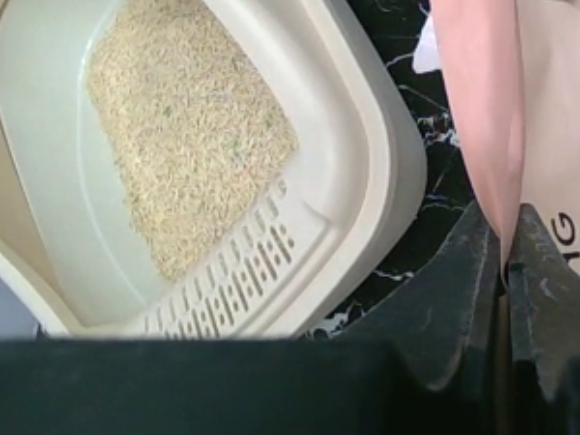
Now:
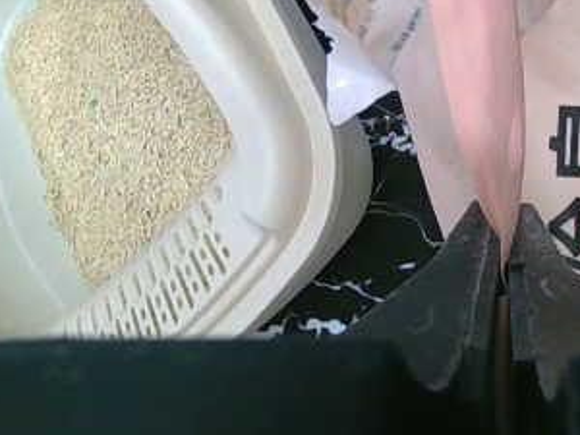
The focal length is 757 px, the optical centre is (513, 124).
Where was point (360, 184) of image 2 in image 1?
[414, 179]
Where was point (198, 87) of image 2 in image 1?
[263, 94]
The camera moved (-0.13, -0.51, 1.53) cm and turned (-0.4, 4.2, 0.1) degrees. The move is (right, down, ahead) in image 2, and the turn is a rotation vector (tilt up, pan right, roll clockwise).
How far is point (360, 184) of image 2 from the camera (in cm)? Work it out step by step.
Match in image 1: (414, 179)
Lens distortion: small
Corrected for the turn = (414, 179) rotated by (0.4, -4.2, -0.1) degrees = (357, 175)
Shift in y = 175 - 184 = -9 px, too small to triangulate
Depth: about 40.3 cm
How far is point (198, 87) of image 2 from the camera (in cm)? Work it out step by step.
Match in image 1: (263, 94)
Lens distortion: small
Corrected for the turn = (263, 94) rotated by (0.4, -4.2, -0.1) degrees = (200, 88)
Shift in x = 200 - 198 = 2 px, too small to triangulate
Depth: about 49.0 cm
